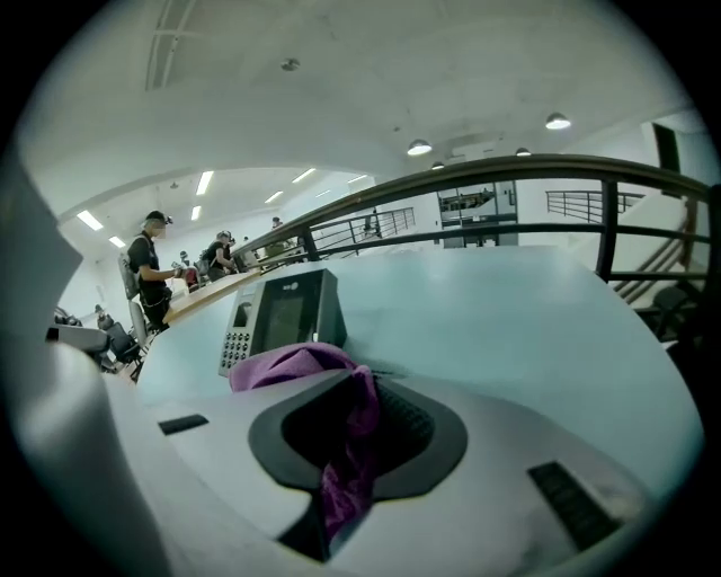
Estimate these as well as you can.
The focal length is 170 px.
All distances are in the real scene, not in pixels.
### Calculate the distance from point (288, 250) to point (430, 266).
106.7 in

### If you measured straight from point (316, 166) to point (493, 378) with a ruler, what would you get?
142.8 in

### Measure point (416, 159) to point (308, 250), straight line.
224.3 in

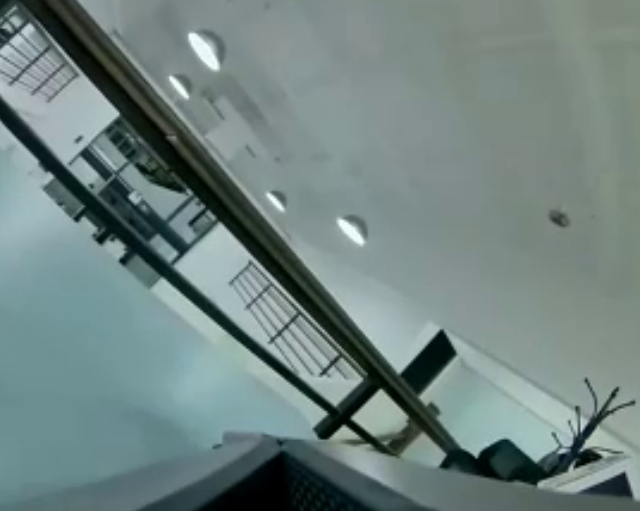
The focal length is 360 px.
### Calculate the distance from point (158, 53) to point (311, 20).
140.9 in

### If you measured straight from point (232, 122) to point (115, 13) with a ruler, what would you get?
105.3 in

### Measure point (158, 204) to point (156, 228), straight line.
19.7 in

